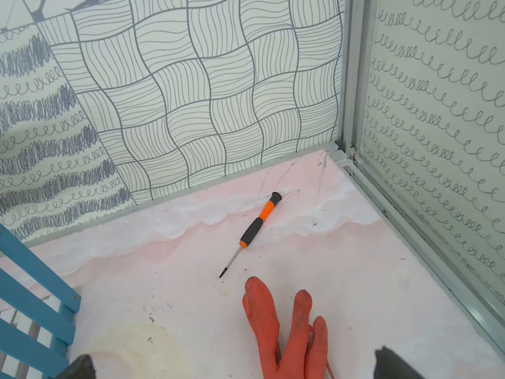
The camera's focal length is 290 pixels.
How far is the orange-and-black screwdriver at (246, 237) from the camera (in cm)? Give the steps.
Physical size ≈ 14.4 cm
Edge pixels: (219, 278), (278, 193)
Size in pixels = √((278 − 219)² + (278 − 193)²) = 103 px
Depth = focal length × physical size ÷ size in pixels = 290 × 14.4 ÷ 103 = 40.5 cm
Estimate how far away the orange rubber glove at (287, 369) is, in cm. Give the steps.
Physical size ≈ 5.6 cm
Edge pixels: (263, 375), (326, 360)
Size in pixels = √((326 − 263)² + (375 − 360)²) = 65 px
Depth = focal length × physical size ÷ size in pixels = 290 × 5.6 ÷ 65 = 25.0 cm
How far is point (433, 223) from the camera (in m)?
0.386
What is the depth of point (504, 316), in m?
0.284
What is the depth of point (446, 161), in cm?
33.5
